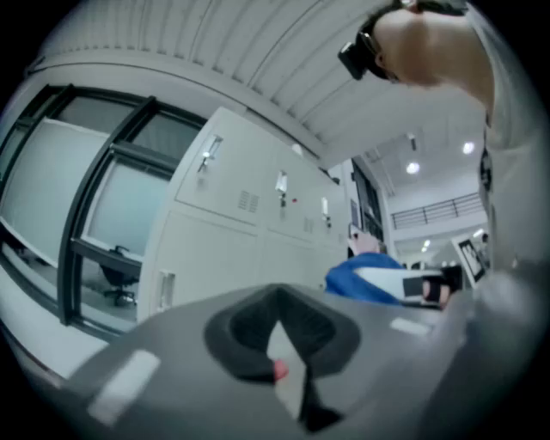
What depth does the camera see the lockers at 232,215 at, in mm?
380
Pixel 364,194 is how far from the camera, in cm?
389
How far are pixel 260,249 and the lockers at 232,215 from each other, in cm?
14
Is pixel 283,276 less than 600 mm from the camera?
Yep.
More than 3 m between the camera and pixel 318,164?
Nope.
